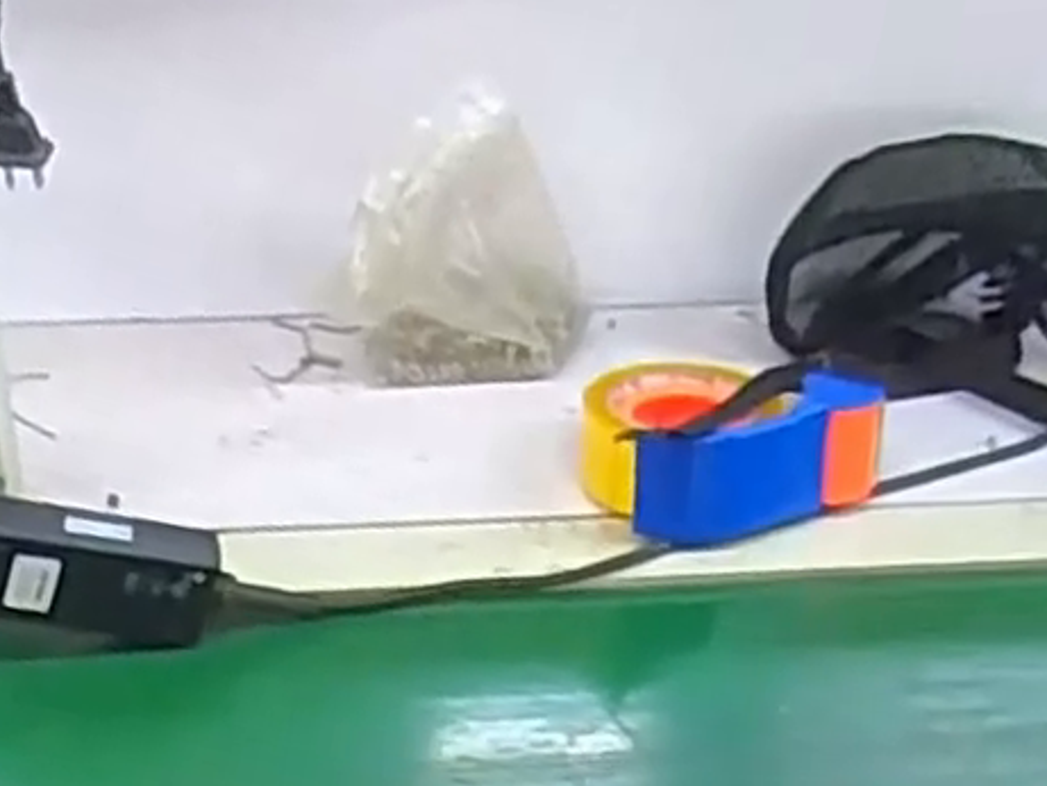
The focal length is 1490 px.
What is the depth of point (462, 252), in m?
0.848
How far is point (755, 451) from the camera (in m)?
0.785
